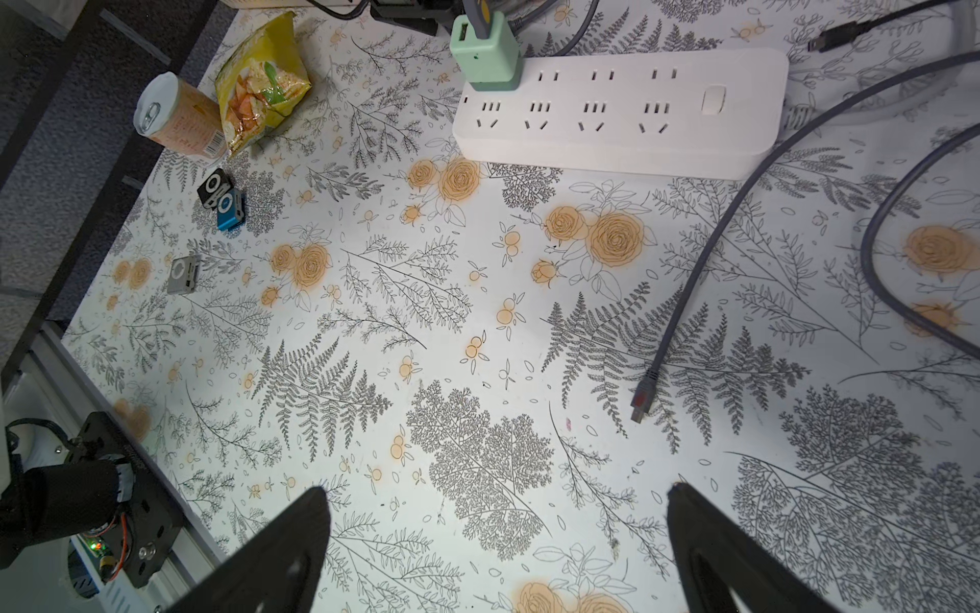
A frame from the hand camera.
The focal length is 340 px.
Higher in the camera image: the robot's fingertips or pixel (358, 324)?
Pixel (358, 324).
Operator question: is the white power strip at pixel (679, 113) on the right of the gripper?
yes
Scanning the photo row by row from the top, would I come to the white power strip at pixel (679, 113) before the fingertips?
Yes.
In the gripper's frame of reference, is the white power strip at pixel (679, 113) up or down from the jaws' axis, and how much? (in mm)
95 mm up.
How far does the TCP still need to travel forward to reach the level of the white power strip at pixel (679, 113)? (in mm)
Approx. 198 mm.
